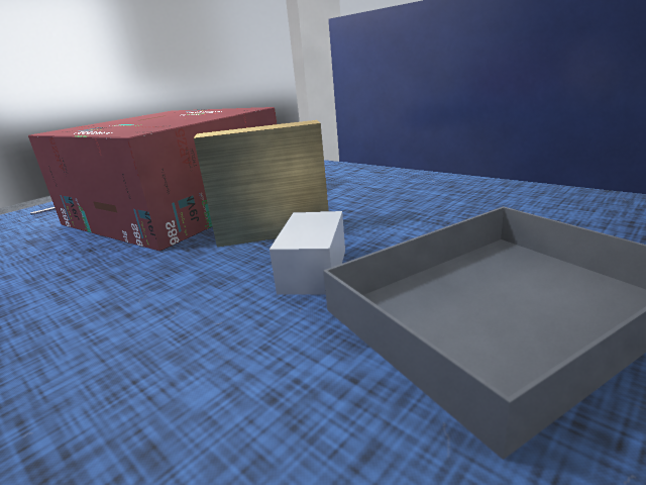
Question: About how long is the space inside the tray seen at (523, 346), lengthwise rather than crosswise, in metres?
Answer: 0.149

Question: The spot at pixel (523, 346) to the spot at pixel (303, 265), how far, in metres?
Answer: 0.127

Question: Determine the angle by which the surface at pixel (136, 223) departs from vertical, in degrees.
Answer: 0

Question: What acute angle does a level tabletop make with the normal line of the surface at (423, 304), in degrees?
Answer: 90

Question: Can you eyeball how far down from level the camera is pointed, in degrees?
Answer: 23

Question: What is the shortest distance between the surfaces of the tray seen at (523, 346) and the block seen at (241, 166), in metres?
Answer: 0.106

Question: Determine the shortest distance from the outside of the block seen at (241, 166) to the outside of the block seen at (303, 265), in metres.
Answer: 0.033

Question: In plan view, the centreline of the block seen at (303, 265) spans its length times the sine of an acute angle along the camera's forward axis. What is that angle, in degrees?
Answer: 81

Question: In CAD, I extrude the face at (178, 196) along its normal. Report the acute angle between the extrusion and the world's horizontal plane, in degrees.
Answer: 0

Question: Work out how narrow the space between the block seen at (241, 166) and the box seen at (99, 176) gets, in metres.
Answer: 0.026

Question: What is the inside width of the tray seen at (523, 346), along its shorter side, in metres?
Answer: 0.117

